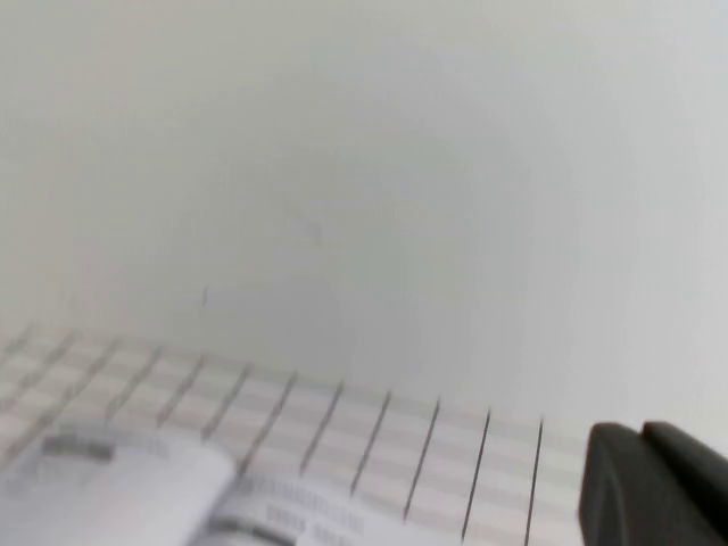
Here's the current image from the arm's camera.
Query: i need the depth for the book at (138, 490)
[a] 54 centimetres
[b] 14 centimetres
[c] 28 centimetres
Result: a
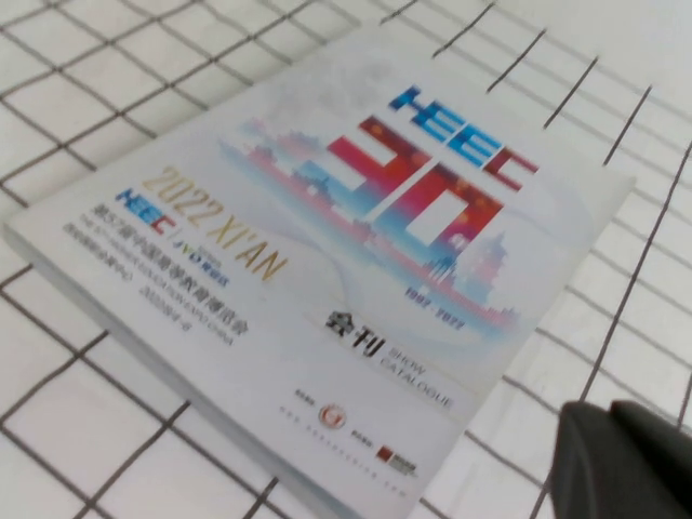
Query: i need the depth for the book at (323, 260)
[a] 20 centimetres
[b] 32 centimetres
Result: b
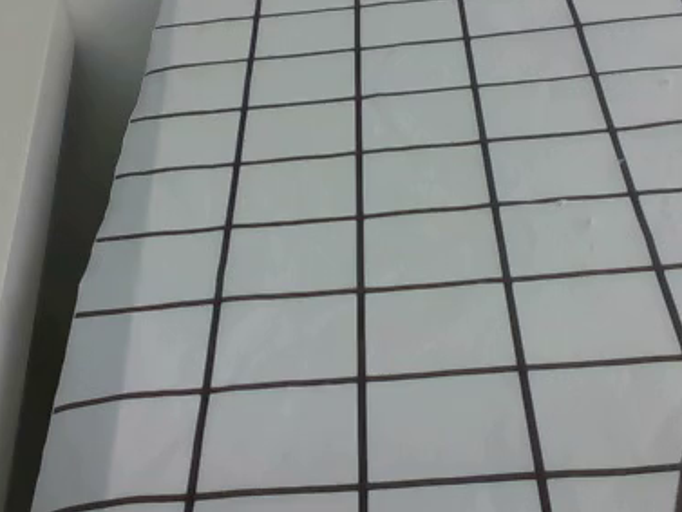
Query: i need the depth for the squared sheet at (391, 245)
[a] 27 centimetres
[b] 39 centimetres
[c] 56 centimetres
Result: b
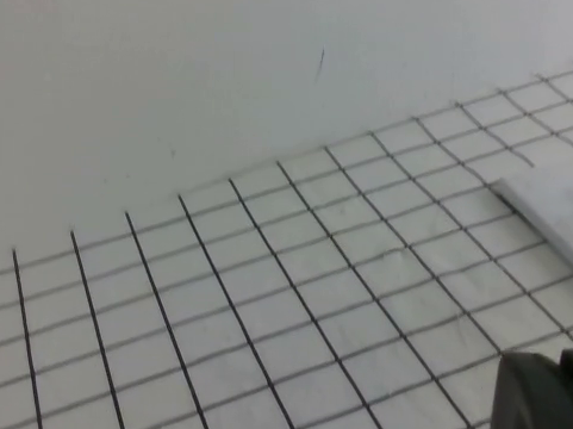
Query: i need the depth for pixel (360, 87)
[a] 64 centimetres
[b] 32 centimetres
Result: a
